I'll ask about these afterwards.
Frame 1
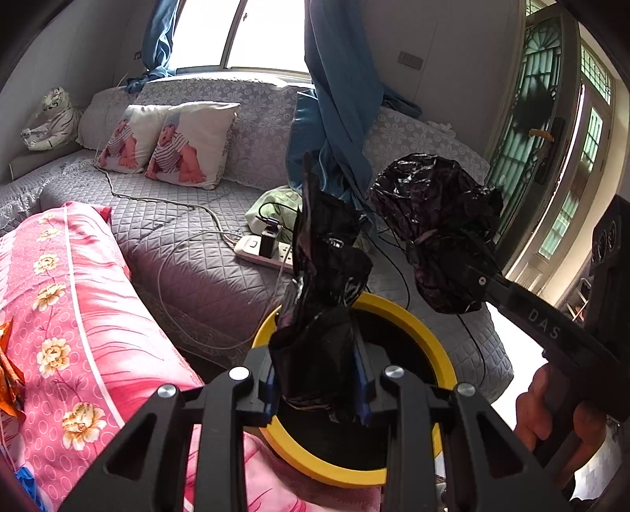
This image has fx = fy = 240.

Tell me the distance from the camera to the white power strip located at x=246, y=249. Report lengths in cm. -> 51.9 centimetres
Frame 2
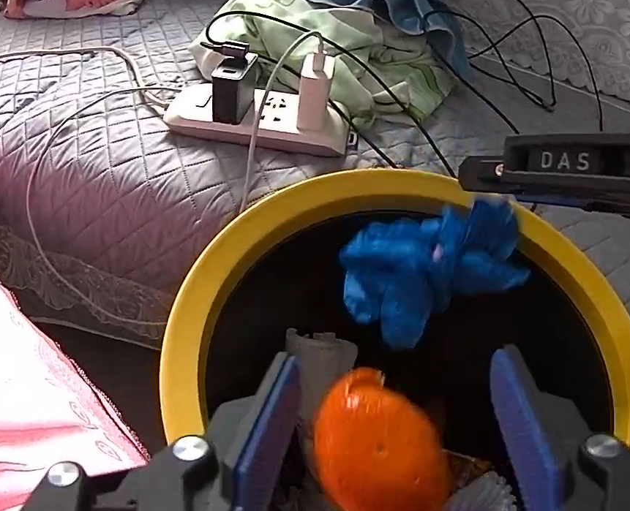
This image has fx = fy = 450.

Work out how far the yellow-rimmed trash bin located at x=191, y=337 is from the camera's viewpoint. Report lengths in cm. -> 21.0 centimetres
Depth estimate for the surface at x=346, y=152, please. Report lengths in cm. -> 46.5 centimetres
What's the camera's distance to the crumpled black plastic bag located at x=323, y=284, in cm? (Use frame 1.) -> 10.1 centimetres
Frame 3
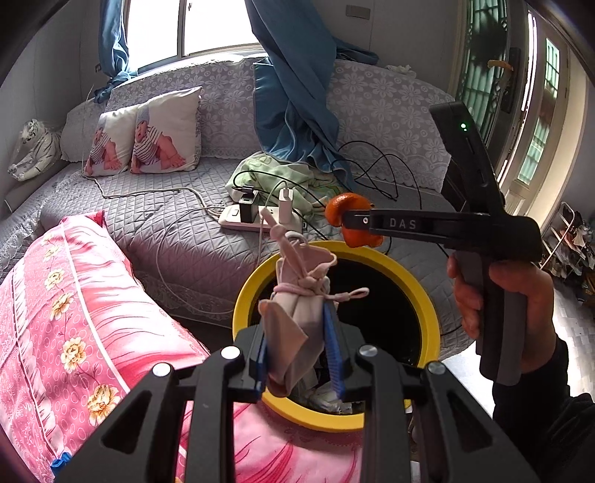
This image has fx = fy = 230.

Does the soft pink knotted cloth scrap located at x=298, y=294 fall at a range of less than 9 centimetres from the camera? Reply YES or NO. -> NO
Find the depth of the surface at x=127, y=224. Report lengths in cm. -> 52.8 centimetres
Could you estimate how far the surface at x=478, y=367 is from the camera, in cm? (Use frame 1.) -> 42.4 centimetres
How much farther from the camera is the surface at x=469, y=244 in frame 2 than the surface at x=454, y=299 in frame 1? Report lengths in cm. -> 8.2 centimetres
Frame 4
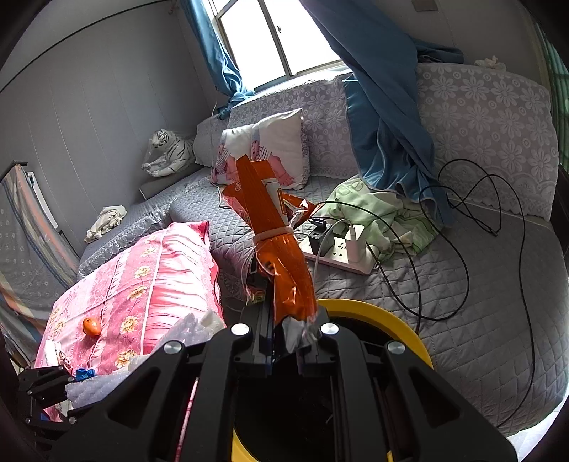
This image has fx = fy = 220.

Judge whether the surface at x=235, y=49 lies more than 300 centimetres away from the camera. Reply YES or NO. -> NO
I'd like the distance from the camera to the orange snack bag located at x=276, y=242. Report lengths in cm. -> 12.1 centimetres
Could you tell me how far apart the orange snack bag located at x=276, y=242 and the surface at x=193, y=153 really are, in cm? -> 242.6 centimetres
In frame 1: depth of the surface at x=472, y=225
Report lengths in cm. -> 15.1 centimetres
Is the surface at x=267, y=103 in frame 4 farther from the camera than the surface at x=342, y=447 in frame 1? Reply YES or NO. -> YES
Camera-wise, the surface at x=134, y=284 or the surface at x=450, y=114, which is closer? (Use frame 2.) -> the surface at x=134, y=284
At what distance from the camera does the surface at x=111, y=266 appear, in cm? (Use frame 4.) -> 54.0 centimetres
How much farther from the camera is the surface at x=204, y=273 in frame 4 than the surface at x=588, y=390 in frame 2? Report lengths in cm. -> 31.1 centimetres
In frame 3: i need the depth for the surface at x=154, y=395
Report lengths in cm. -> 5.1 centimetres
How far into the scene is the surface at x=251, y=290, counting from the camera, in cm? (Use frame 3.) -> 29.0 centimetres
